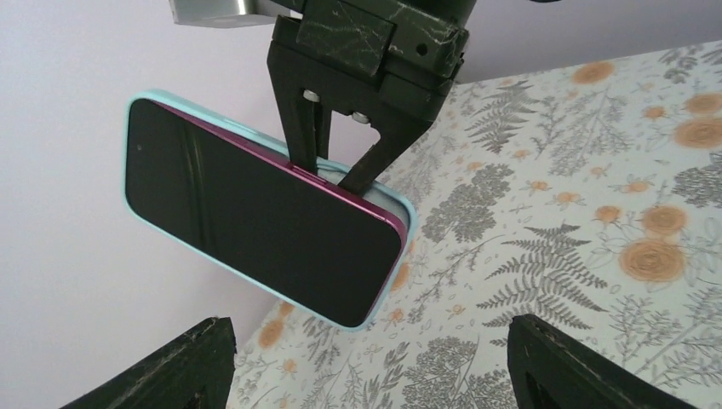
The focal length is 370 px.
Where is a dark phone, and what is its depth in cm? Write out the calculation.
Location: (216, 189)
Edge pixels: (128, 142), (386, 281)
Apparent span = √((386 - 128)² + (281 - 142)²) = 293 px
Actual span ≈ 14.3 cm
Depth = focal length × actual span / apparent span = 370 × 14.3 / 293 = 18.1 cm
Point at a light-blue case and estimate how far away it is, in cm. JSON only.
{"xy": [382, 196], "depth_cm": 16.9}
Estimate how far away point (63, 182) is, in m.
0.34
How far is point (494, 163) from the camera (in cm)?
45.8
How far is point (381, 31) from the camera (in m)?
0.10
